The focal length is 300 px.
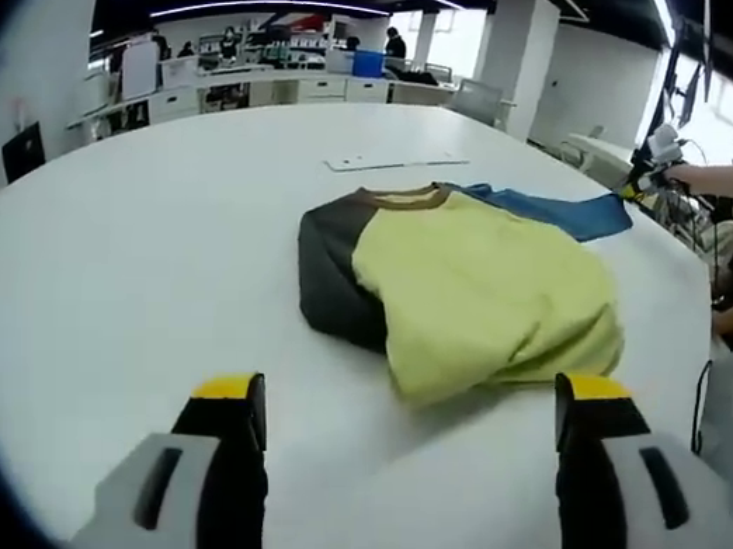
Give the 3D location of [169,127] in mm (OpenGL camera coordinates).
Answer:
(-597, 405, -643)

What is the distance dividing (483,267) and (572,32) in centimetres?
548.9

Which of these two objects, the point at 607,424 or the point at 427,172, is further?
the point at 427,172

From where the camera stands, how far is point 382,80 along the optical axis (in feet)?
6.883

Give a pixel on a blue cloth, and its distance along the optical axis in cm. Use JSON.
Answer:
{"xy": [562, 211], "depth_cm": 41.2}

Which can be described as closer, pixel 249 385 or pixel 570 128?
pixel 249 385

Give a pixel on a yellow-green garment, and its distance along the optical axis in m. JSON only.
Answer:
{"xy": [485, 288], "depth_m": 0.236}

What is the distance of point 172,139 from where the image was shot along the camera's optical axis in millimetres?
551

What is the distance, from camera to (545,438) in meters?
0.148

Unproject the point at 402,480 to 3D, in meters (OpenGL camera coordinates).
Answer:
(0.015, -0.115, -0.134)

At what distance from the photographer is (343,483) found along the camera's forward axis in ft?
0.431

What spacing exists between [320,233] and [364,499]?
0.231m

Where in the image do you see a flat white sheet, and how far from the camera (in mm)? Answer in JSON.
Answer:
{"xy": [393, 159], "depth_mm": 493}

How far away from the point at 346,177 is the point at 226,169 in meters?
0.200

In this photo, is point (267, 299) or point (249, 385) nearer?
point (249, 385)

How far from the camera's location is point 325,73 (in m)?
2.158

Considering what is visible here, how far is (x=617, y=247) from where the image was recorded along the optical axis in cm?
35.2

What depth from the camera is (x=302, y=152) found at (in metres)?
0.492

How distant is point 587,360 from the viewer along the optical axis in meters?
0.172

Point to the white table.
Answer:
(127,274)

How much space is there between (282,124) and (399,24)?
6.914 m
